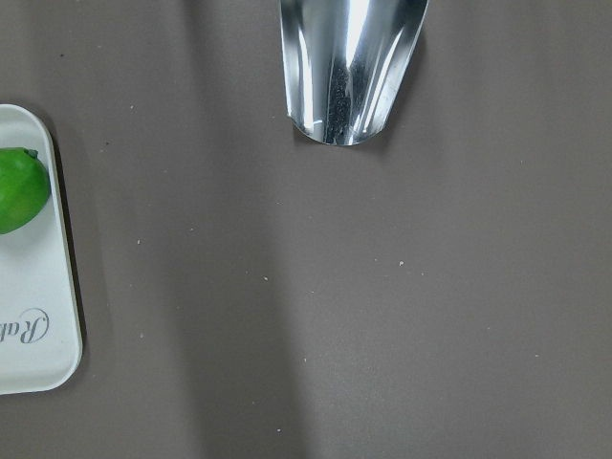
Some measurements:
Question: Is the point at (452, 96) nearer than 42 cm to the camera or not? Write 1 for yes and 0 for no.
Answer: 1

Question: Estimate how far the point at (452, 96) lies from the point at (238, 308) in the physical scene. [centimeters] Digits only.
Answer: 22.6

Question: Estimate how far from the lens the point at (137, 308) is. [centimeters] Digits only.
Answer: 34.8

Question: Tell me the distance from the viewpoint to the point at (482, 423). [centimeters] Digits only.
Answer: 33.6

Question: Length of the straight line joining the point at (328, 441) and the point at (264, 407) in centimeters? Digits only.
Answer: 5.6

